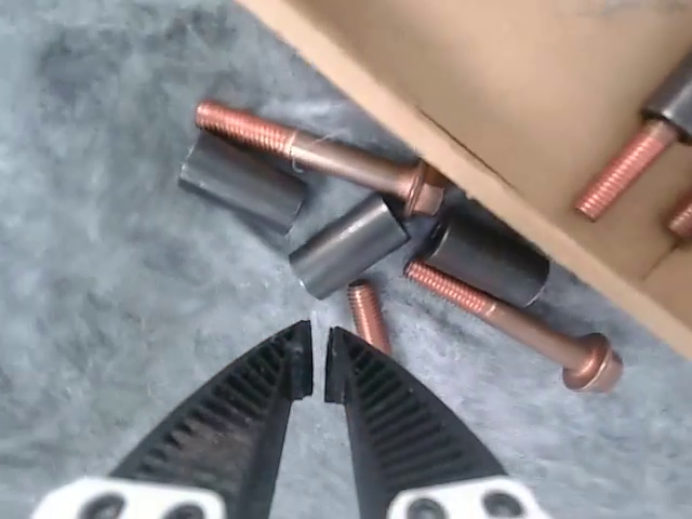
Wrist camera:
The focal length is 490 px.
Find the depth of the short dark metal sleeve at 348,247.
14 centimetres
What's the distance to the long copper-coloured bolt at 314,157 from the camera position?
14 centimetres
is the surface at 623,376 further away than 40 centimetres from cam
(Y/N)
N
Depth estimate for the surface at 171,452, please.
8 centimetres
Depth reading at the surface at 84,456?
18 centimetres
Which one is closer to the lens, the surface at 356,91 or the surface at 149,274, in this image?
the surface at 356,91
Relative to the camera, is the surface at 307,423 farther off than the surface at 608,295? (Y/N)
Y
